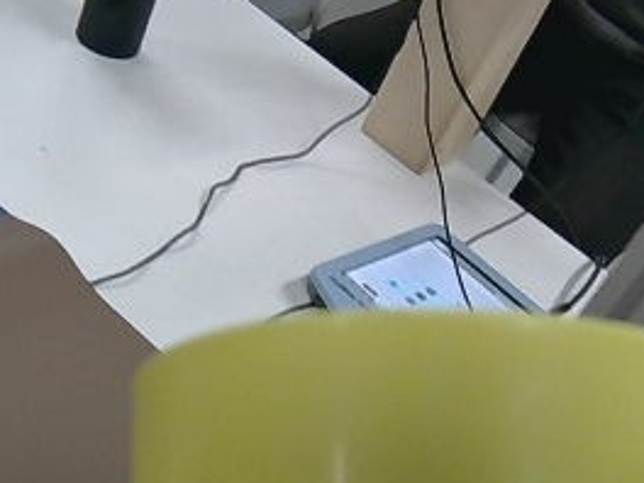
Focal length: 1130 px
Find the distance between the surface at column 550, row 162 and the camera.
A: 58.8 in
B: 180.5 in
C: 316.4 in
D: 103.0 in
A
How far from the camera would you say the surface at column 108, row 198 is?
A: 62.1 in
B: 95.3 in
C: 40.4 in
D: 146.2 in
C
Is the surface at column 391, row 432 nearer to the camera than the surface at column 347, row 203, or the other way round?
A: the surface at column 391, row 432
B: the surface at column 347, row 203
A
Need depth of the surface at column 196, row 459 from the camera.
A: 9.6 in
B: 6.8 in
C: 4.8 in
D: 3.4 in
C
